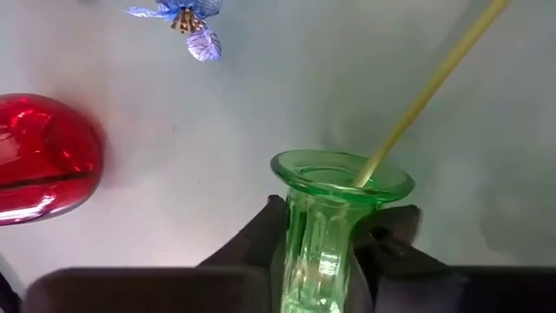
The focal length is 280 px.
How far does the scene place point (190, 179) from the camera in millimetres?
150

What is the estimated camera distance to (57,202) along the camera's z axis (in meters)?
0.144

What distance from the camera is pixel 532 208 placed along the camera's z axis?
106 millimetres

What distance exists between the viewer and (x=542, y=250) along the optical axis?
0.360 ft

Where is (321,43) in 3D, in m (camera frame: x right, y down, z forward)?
(0.016, -0.044, 0.108)

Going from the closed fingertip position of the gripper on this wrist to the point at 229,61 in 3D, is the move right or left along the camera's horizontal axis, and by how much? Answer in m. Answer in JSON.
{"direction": "left", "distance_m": 0.032}

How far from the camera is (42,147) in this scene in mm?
138

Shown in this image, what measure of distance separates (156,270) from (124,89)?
13.5cm

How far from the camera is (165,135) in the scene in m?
0.145

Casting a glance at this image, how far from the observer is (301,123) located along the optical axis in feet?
0.398

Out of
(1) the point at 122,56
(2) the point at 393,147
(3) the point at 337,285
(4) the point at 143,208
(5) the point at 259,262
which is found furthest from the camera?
(4) the point at 143,208

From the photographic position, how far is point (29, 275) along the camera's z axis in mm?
237

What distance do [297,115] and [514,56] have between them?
0.077 meters

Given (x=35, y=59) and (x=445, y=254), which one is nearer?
(x=445, y=254)

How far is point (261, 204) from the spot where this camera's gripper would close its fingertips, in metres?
0.038

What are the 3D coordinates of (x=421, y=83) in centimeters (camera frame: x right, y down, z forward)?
(5.2, -2.8, 10.3)

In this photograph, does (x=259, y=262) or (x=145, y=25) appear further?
(x=145, y=25)

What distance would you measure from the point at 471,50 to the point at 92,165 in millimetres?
186

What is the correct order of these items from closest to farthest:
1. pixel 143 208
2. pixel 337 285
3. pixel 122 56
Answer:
pixel 337 285
pixel 122 56
pixel 143 208

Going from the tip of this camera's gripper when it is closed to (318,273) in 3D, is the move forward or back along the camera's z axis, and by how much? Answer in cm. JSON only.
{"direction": "back", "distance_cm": 2.2}

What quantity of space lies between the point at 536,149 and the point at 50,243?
0.970ft

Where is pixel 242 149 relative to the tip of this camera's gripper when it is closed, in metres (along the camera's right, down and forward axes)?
(-0.028, -0.023, 0.025)

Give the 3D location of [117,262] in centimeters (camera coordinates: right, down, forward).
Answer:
(-11.4, 7.2, 19.5)

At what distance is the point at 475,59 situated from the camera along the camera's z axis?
3.76 inches

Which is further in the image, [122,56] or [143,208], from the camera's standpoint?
[143,208]

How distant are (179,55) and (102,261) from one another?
0.536ft

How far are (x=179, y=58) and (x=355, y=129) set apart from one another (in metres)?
0.085
